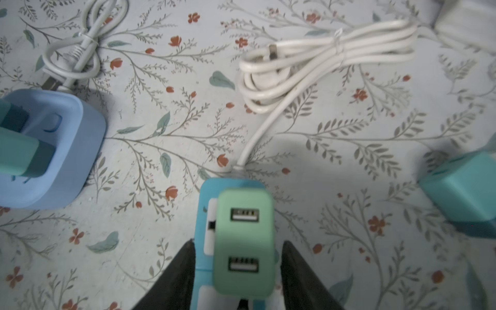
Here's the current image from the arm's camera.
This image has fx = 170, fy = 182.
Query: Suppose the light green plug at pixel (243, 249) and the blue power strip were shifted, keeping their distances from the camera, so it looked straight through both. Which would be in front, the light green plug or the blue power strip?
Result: The light green plug.
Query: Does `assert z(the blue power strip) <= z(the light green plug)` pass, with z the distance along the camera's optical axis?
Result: No.
